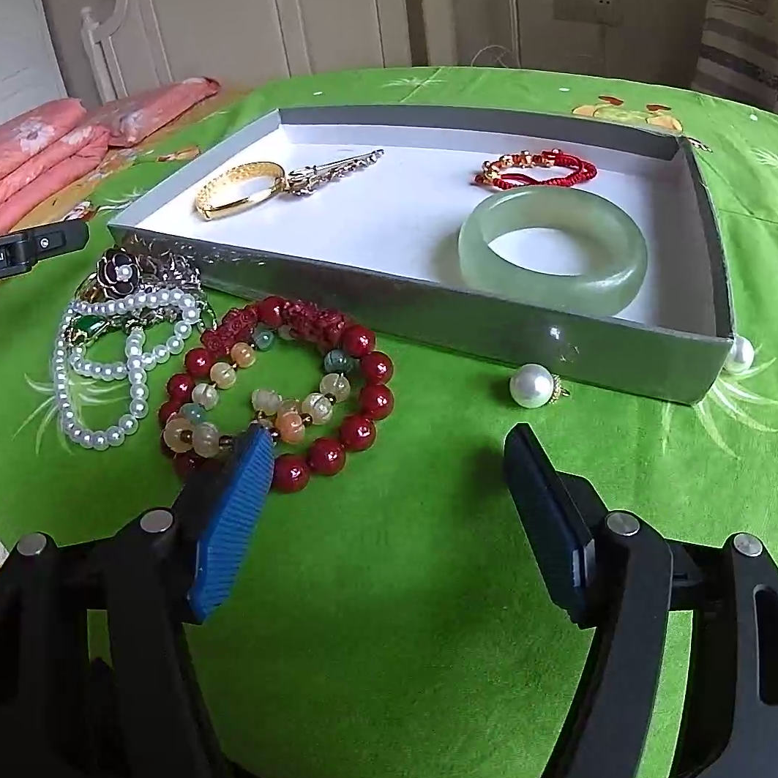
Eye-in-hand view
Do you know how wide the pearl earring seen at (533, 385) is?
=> About 1.5 centimetres across.
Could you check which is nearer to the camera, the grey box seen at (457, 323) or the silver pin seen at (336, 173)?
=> The closer one is the grey box.
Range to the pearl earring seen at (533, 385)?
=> 12.8 centimetres or so.
